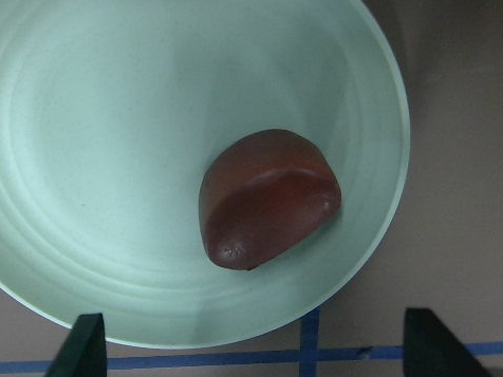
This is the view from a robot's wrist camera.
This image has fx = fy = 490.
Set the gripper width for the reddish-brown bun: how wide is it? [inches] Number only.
2.4

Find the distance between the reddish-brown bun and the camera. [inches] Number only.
7.6

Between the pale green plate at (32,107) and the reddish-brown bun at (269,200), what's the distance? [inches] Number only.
4.4

